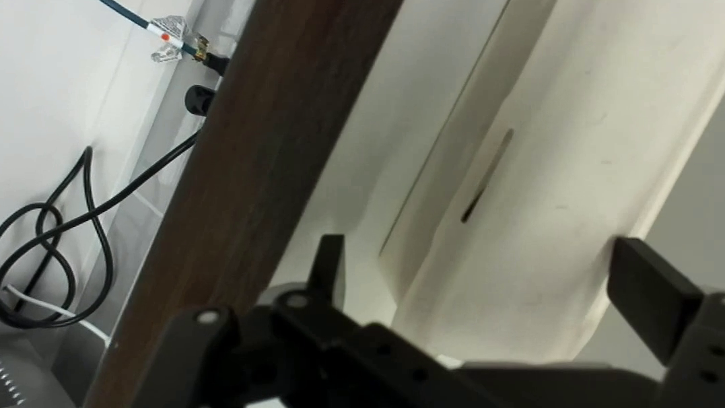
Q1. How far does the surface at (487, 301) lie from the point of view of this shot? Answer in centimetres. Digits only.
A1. 14.8

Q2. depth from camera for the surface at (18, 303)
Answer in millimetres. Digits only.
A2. 756

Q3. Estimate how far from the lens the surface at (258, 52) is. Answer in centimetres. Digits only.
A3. 16.8

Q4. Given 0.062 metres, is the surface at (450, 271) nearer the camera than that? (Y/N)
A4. N

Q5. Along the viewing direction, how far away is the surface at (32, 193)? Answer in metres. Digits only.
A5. 0.762

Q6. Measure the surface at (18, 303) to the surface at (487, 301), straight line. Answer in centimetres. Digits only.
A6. 82.7

